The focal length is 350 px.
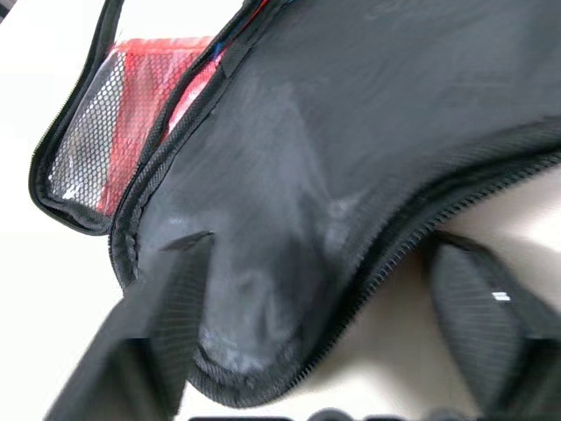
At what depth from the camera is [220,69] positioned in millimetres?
175

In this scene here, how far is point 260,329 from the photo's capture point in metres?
0.110

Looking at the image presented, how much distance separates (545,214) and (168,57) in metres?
0.202

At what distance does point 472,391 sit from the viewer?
0.077 meters

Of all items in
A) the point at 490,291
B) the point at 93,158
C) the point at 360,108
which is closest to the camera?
the point at 490,291

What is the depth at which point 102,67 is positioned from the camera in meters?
0.232

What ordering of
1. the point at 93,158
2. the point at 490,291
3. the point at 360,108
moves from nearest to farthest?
the point at 490,291
the point at 360,108
the point at 93,158

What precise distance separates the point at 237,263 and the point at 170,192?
1.96 inches

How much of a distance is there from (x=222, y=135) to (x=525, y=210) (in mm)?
118

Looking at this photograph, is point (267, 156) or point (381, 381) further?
point (267, 156)

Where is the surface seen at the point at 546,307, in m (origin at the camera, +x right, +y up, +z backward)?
(0.051, -0.018, -0.064)

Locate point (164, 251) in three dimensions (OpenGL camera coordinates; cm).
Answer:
(-2.6, -1.0, -8.2)

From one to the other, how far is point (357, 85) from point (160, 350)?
4.26 inches

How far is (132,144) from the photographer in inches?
8.14

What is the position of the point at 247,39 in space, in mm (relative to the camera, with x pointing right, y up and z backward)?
(-14, 85, -171)

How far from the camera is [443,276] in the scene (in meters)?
0.084

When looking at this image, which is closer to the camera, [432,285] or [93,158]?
[432,285]

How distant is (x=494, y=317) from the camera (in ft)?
0.223

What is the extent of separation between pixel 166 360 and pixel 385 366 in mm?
60

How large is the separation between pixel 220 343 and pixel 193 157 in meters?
0.083

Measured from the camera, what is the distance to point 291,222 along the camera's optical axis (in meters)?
0.123

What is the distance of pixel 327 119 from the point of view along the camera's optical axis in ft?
0.404

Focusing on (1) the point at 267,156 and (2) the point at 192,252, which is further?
(1) the point at 267,156
